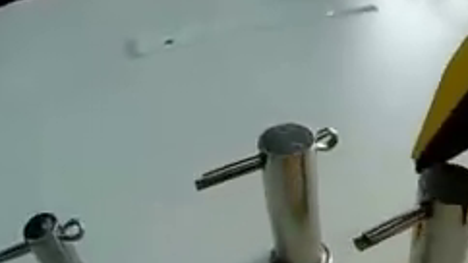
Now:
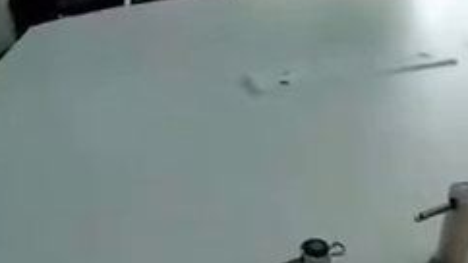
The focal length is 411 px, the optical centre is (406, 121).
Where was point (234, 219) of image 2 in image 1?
[63, 199]
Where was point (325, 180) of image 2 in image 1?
[174, 147]
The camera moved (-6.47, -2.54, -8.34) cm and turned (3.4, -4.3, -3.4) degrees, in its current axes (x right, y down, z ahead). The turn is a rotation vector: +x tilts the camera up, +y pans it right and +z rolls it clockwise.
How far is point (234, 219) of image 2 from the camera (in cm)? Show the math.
Match in image 1: (63, 199)
Lens distortion: too large to triangulate
Estimated depth ~ 26.5 cm
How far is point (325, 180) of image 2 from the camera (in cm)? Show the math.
Match in image 1: (174, 147)
Lens distortion: too large to triangulate
Estimated depth ~ 31.9 cm
